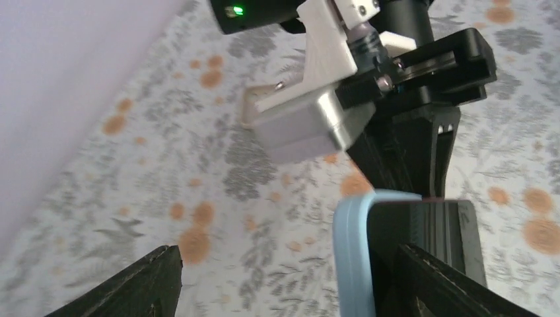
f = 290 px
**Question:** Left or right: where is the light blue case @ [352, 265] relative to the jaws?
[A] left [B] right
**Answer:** B

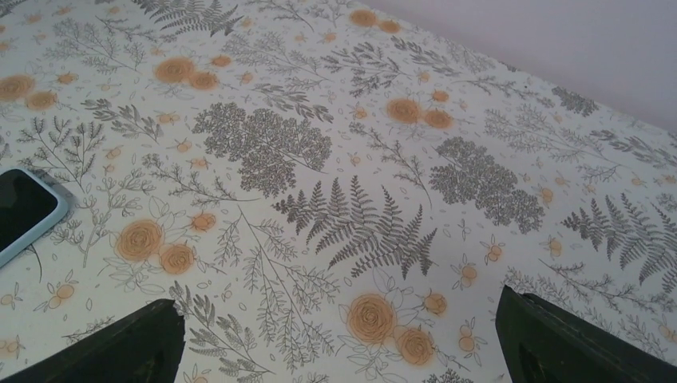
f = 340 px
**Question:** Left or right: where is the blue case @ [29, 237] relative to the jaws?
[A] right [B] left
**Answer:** B

